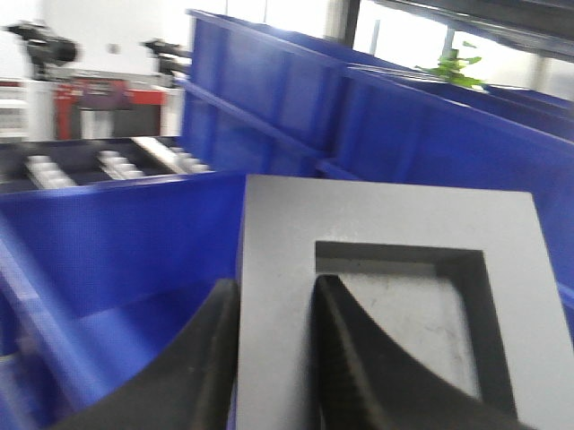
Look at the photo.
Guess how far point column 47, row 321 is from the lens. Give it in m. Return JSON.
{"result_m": 0.30}
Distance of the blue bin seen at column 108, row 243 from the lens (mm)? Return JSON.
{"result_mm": 505}
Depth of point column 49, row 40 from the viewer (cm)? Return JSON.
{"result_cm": 171}
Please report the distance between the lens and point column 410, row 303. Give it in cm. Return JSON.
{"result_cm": 13}
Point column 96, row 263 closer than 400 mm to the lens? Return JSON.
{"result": false}
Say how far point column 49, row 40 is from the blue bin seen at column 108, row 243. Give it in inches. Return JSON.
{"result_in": 60}
